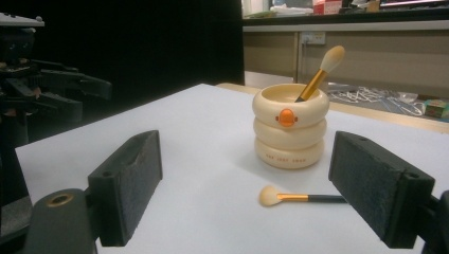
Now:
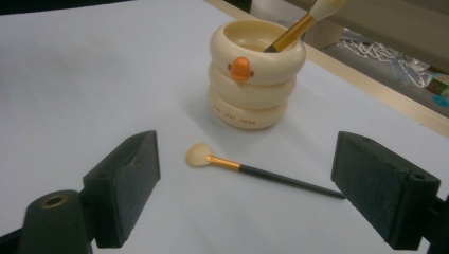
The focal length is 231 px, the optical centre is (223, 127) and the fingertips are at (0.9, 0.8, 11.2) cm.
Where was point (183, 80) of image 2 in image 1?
[227, 145]
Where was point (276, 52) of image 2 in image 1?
[305, 101]
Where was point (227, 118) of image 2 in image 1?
[280, 162]
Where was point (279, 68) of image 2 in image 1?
[312, 111]
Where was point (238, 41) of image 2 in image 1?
[275, 100]
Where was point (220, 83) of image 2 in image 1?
[268, 133]
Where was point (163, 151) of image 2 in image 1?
[237, 200]
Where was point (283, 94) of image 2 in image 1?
[321, 131]
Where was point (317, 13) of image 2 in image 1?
[325, 67]
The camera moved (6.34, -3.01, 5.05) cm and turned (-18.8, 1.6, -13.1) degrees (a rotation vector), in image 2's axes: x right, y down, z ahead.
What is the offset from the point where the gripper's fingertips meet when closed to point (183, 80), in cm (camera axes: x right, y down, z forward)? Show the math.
Match in image 1: (227, 145)
Lens distortion: small
With the camera's turn undone = (227, 145) rotated by (18.8, -1.6, 13.1) degrees = (225, 68)
Shift in x = 225 - 183 = 42 px
Pixels from centre = 225 - 223 = 2 px
Depth = (focal length * move right - pixels from centre * move ahead) / shift = (231 * 6.34 - 2 * 5.05) / 42 = (1464.54 - 10.1) / 42 = 1454.44 / 42 = 34.6 cm
Right of the camera = (x - centre x) * depth / focal length = (183 - 223) * 34.6 / 231 = -6.0 cm
Down from the camera = (y - centre y) * depth / focal length = (80 - 127) * 34.6 / 231 = -7.0 cm
Offset = (right, down, depth) - fingertips = (-6.0, -7.0, 34.6) - (0.9, 0.8, 11.2) = (-6.9, -7.8, 23.4) cm
Is that point where the fingertips would close? no
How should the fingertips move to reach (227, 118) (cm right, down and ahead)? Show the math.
Match in image 1: (280, 162)
Lens distortion: small
With the camera's turn undone = (280, 162) rotated by (18.8, -1.6, 13.1) degrees = (272, 97)
Shift in x = 272 - 227 = 45 px
Pixels from centre = 272 - 223 = 49 px
Depth = (focal length * move right - pixels from centre * move ahead) / shift = (231 * 6.34 - 49 * 5.05) / 45 = (1464.54 - 247.45) / 45 = 1217.09 / 45 = 27.0 cm
Right of the camera ~ 0.4 cm
Down from the camera ~ -1.2 cm
Offset = (right, down, depth) - fingertips = (0.4, -1.2, 27.0) - (0.9, 0.8, 11.2) = (-0.5, -2.0, 15.8) cm
Is that point where the fingertips would close? no
